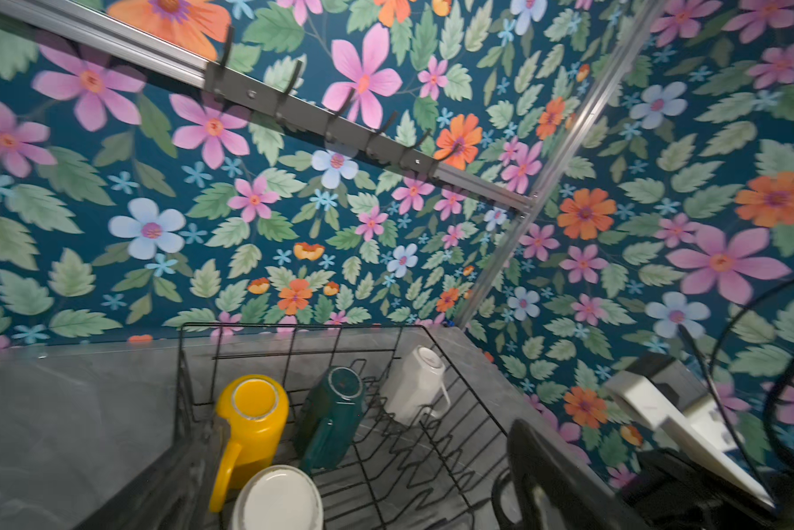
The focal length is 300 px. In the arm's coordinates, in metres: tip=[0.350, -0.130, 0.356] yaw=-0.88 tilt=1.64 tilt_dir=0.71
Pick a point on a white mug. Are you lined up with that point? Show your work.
White mug: at (416, 385)
Going straight down, the gripper lands: below the image
Offset right in the image ≈ 0.180 m
Offset up in the image ≈ 0.308 m
Image right, in the arm's axes = (cos(yaw), sin(yaw)) = (cos(-0.88), sin(-0.88)) = (0.637, -0.771)
Image up, in the arm's axes = (-sin(yaw), cos(yaw)) = (0.771, 0.637)
Move = offset right · image right + offset up · image up = 0.180 · (0.637, -0.771) + 0.308 · (0.771, 0.637) = (0.352, 0.057) m
Goal = tip + move = (0.350, -0.130) + (0.352, 0.057) = (0.702, -0.073) m
Length of the move = √(0.352² + 0.057²) = 0.357 m
Lined up (within 0.02 m)? 0.357 ≥ 0.02, so no
